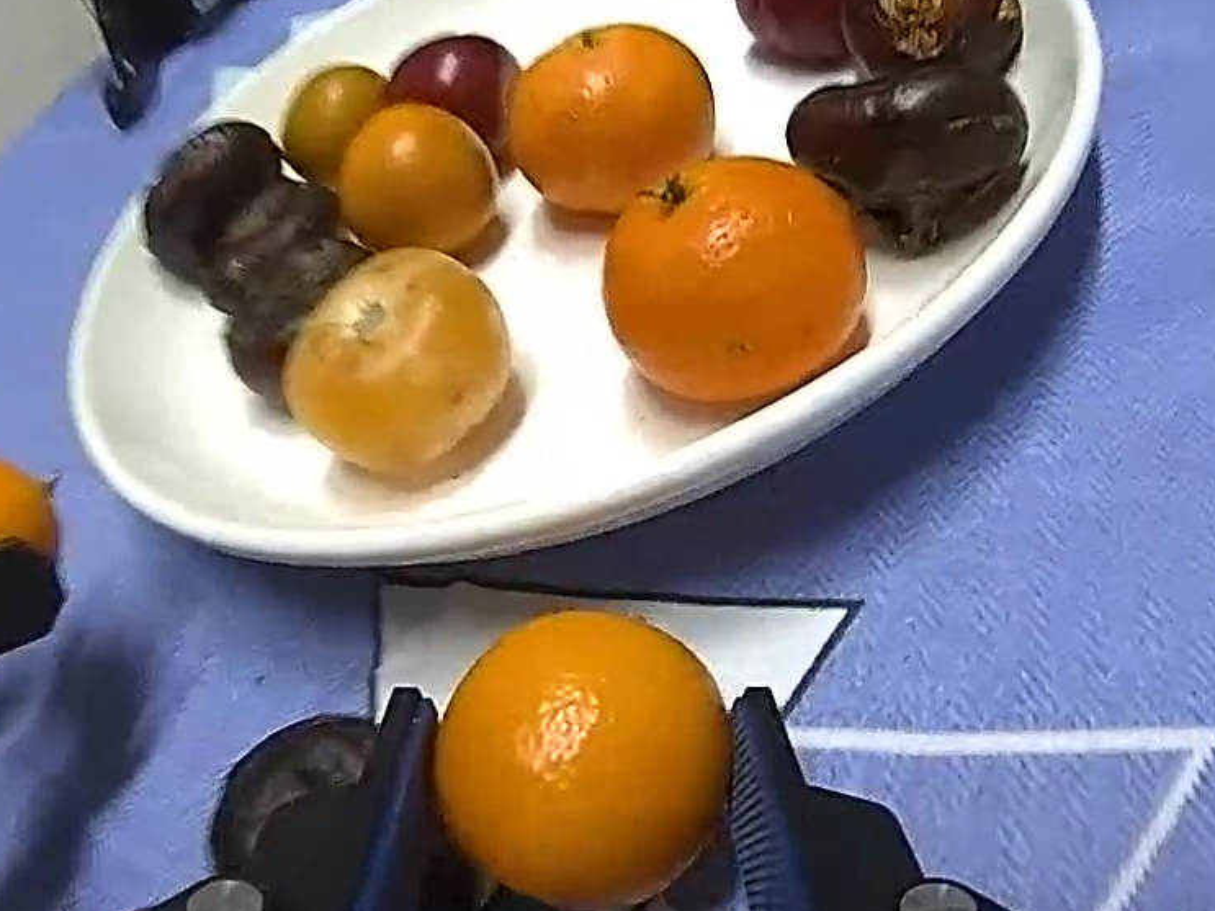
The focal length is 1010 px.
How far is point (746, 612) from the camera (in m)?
0.161
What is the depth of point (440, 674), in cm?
17.3
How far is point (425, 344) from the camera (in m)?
0.177
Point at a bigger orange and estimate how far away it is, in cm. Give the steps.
Location: (738, 275)
Edge pixels: (602, 280), (865, 280)
Size in the image = 865 - 602 = 263 px
Real size ≈ 4.4 cm
Distance from the camera = focal length · real size / size in the image = 1010 · 4.4 / 263 = 16.9 cm
